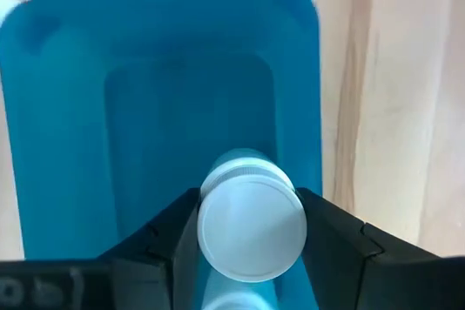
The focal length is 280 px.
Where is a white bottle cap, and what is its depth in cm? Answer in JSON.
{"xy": [252, 225], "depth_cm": 8.9}
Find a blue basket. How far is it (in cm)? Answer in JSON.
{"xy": [151, 83], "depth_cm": 17.8}
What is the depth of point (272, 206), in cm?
8.8
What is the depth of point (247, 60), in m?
0.173
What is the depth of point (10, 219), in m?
0.191
